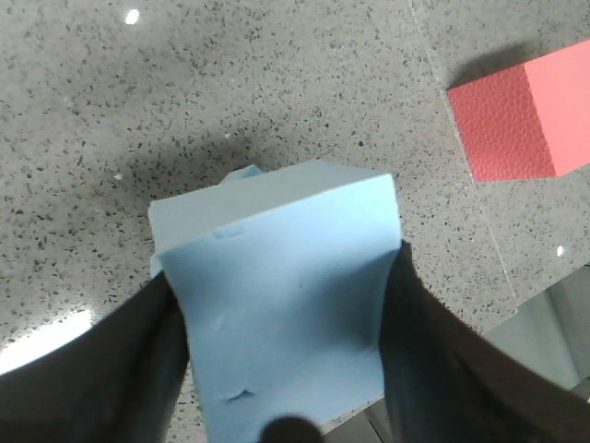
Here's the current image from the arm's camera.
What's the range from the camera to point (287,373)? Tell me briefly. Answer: It's about 11.8cm away.
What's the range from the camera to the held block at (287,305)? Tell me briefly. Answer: It's about 11.2cm away.
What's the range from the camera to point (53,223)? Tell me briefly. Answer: It's about 21.3cm away.
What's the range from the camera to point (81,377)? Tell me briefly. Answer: It's about 6.9cm away.
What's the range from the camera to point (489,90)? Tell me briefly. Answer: It's about 24.8cm away.
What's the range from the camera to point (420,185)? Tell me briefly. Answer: It's about 27.3cm away.
